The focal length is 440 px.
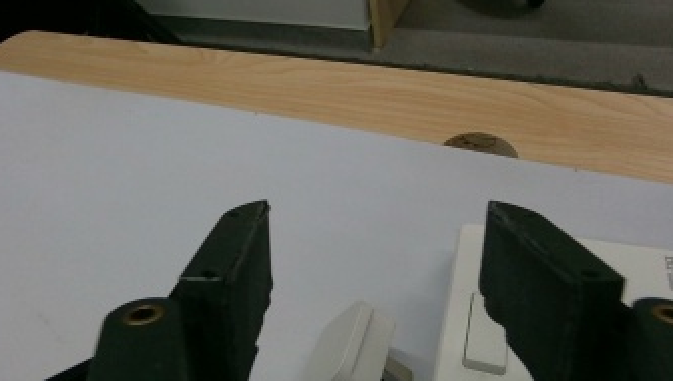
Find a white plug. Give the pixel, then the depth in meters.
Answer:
(350, 351), 0.144 meters

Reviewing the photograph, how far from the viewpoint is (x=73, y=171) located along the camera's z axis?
296 mm

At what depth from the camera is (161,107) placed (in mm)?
329

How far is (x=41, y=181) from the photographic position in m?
0.29

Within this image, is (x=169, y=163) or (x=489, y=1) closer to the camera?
(x=169, y=163)

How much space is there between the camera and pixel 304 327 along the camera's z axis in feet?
0.64

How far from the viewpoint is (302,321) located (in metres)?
0.20

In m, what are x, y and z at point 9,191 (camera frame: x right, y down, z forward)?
(-0.221, 0.001, 0.293)

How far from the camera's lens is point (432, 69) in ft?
4.49

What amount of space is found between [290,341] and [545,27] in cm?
151.8

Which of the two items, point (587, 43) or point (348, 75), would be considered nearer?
point (348, 75)

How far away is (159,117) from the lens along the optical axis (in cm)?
32.2

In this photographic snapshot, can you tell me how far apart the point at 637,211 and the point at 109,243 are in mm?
276

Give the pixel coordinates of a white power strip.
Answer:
(519,365)

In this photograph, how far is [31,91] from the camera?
379 mm

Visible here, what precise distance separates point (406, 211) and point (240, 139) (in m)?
0.12

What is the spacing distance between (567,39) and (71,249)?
148.3cm

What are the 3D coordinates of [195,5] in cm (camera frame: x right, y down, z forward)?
(-50.9, -67.3, 160.0)

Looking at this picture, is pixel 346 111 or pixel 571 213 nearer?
pixel 571 213
